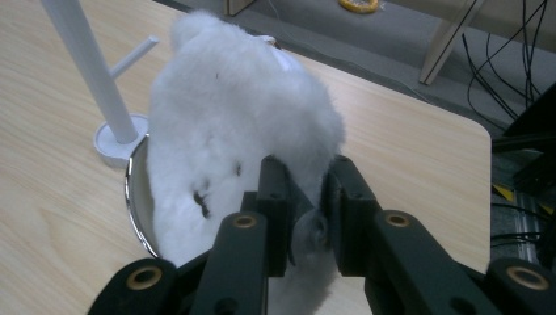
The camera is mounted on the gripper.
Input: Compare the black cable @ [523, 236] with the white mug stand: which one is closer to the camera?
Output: The white mug stand
